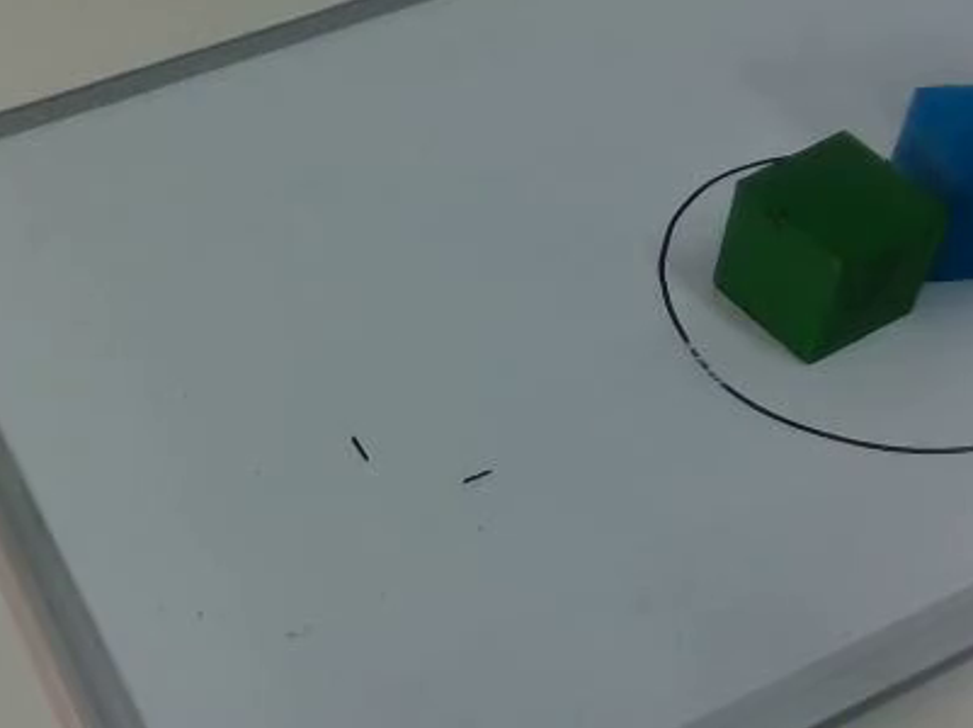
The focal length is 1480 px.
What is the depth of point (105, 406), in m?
0.52
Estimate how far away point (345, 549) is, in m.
0.48
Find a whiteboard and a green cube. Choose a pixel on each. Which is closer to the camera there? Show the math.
Whiteboard: pixel (275, 285), depth: about 56.1 cm
Green cube: pixel (831, 241), depth: about 48.6 cm
Depths: 48.6 < 56.1
Closer to the camera: green cube
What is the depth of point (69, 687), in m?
0.45
